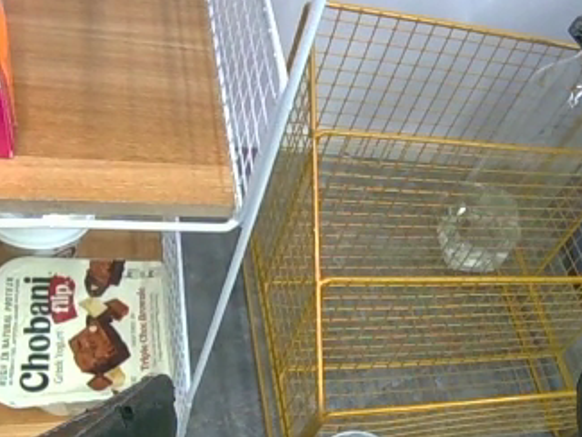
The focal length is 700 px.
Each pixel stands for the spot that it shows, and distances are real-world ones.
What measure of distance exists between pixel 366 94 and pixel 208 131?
14.84 inches

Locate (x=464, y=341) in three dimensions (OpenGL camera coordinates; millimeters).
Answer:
(155, -109, -607)

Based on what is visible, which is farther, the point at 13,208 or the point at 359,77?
the point at 359,77

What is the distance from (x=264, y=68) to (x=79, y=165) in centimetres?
8.5

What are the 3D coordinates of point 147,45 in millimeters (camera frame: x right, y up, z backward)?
(-66, 81, -356)

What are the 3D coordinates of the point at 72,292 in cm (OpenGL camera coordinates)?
(-14.3, -5.1, -48.5)

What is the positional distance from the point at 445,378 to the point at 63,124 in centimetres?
38.8

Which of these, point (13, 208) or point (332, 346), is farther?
point (332, 346)

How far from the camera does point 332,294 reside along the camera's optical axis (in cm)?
60.4

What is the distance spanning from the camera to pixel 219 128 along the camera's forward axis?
332 mm

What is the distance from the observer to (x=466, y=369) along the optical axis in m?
0.59

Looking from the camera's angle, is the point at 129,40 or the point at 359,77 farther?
the point at 359,77

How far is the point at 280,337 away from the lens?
0.56m

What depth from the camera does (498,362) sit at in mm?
600

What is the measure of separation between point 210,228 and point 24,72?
10.5 cm

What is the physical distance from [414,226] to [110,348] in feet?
1.07

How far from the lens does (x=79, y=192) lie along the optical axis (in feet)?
0.96

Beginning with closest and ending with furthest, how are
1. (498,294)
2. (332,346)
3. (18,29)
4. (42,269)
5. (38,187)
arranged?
(38,187) < (18,29) < (42,269) < (332,346) < (498,294)

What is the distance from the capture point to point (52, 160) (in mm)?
299

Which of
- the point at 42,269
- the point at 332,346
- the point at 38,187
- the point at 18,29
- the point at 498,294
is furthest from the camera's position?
the point at 498,294

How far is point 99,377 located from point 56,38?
211 millimetres

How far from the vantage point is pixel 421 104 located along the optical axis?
72.8 cm

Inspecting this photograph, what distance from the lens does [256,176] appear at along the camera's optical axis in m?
0.29
